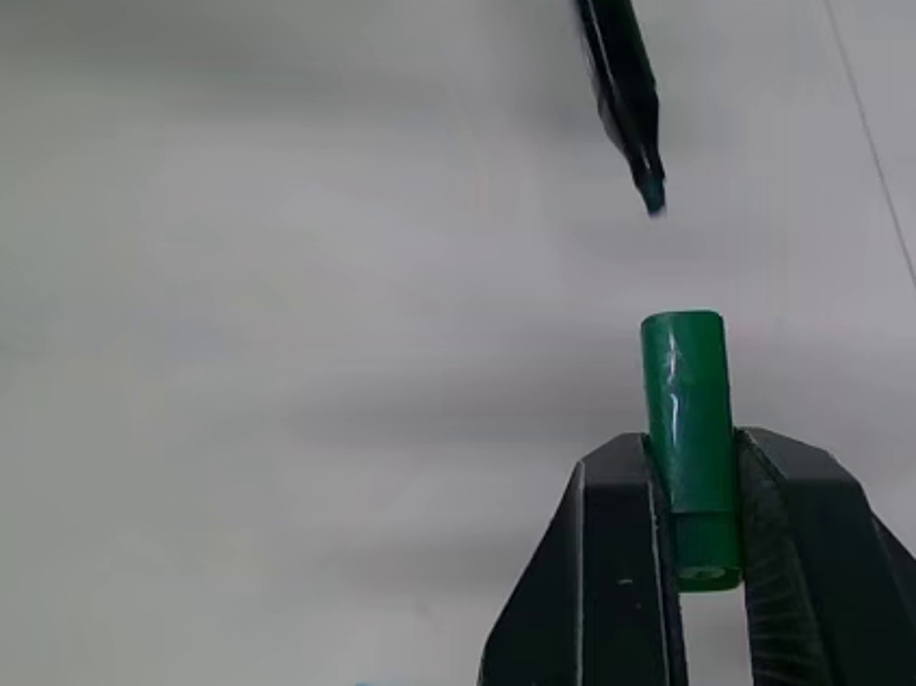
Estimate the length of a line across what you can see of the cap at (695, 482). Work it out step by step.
True size ≈ 3.2 cm
Edge pixels: (680, 313), (705, 591)
Size in pixels = sqrt((705 - 680)^2 + (591 - 313)^2) = 279 px
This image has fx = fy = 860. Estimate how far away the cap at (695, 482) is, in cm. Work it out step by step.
Distance = focal length * true size / size in pixels = 860 * 3.2 / 279 = 9.9 cm
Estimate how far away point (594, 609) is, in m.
0.07
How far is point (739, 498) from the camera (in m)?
0.09
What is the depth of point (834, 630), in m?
0.06
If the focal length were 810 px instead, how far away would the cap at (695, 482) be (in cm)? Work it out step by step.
Distance = focal length * true size / size in pixels = 810 * 3.2 / 279 = 9.3 cm
